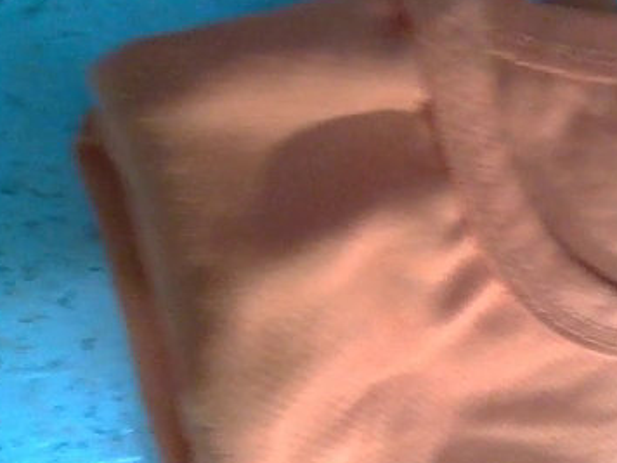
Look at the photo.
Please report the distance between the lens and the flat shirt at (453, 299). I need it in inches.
It's 4.7 in away.
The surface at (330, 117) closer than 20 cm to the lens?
yes
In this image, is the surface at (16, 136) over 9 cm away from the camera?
yes
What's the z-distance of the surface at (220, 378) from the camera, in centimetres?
10.3 cm or so.
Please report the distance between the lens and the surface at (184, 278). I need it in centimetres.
Its depth is about 9.9 cm.
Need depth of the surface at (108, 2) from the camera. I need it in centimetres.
12.2 cm, roughly.
